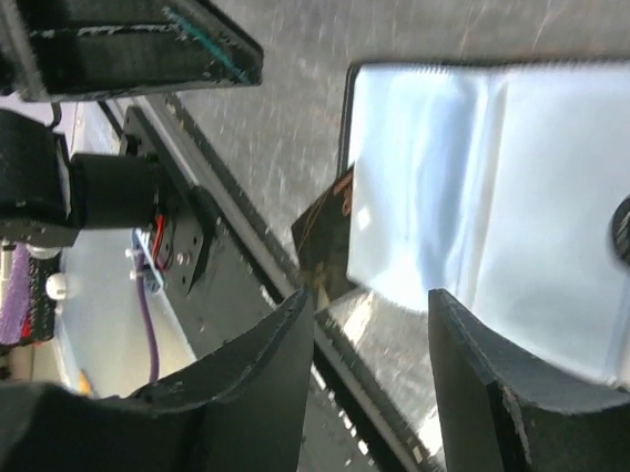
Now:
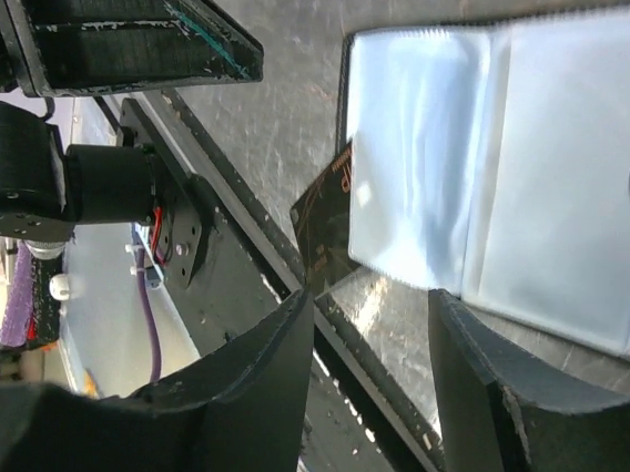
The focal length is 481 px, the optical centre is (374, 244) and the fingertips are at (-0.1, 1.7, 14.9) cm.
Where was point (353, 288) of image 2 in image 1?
[350, 305]
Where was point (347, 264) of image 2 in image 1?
[346, 282]
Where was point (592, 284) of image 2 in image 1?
[575, 318]
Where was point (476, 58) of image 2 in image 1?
[474, 98]
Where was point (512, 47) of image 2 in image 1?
[508, 91]
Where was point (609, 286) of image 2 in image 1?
[590, 321]
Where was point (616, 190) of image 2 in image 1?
[598, 234]
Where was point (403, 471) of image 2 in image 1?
out of view
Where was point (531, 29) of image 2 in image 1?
[526, 75]
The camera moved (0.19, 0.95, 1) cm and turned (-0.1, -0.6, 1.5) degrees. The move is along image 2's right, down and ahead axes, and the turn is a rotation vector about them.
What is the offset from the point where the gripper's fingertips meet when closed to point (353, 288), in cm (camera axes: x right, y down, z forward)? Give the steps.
In image 1: (350, 305)
Lens distortion: small
Corrected for the turn = (350, 305) rotated by (0.1, 0.6, -1.5) degrees = (357, 305)
Disparity in y = 305 − 288 = 17 px
Pixels from centre = 305 − 244 = 61 px
Depth = (focal length × move down − pixels from centre × move ahead) / disparity = (481 × 0.95 − 61 × 1) / 17 = (456.95 − 61) / 17 = 395.95 / 17 = 23.3 cm
Right of the camera = (x − centre x) × depth / focal length = (353 − 374) × 23.3 / 481 = -1.0 cm
Down from the camera = (y − centre y) × depth / focal length = (288 − 244) × 23.3 / 481 = 2.1 cm
From the fingertips = (right, down, depth) − fingertips = (-1.0, 2.1, 23.3) − (-0.1, 1.7, 14.9) = (-0.9, 0.4, 8.4) cm
Between the fingers? no
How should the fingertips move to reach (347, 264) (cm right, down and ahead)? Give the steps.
In image 1: (346, 282)
Lens distortion: small
Corrected for the turn = (346, 282) rotated by (0.1, 0.6, -1.5) degrees = (352, 282)
Disparity in y = 282 − 264 = 18 px
Pixels from centre = 282 − 244 = 38 px
Depth = (focal length × move down − pixels from centre × move ahead) / disparity = (481 × 0.95 − 38 × 1) / 18 = (456.95 − 38) / 18 = 418.95 / 18 = 23.3 cm
Right of the camera = (x − centre x) × depth / focal length = (347 − 374) × 23.3 / 481 = -1.3 cm
Down from the camera = (y − centre y) × depth / focal length = (264 − 244) × 23.3 / 481 = 1.0 cm
From the fingertips = (right, down, depth) − fingertips = (-1.3, 1.0, 23.3) − (-0.1, 1.7, 14.9) = (-1.2, -0.7, 8.4) cm
Between the fingers? no
